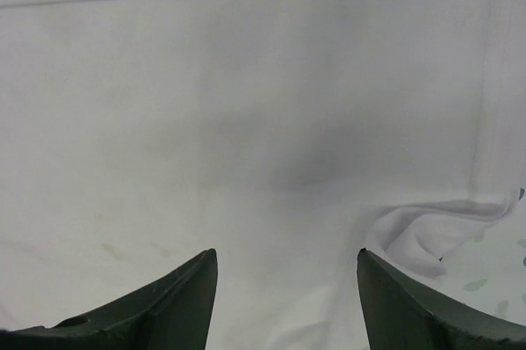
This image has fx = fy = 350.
How far does the TCP still need to travel forward to reach the level of the white cloth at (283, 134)? 60 mm
Is the arm lined up on the white cloth, give or take 9 mm? Return a boolean. false
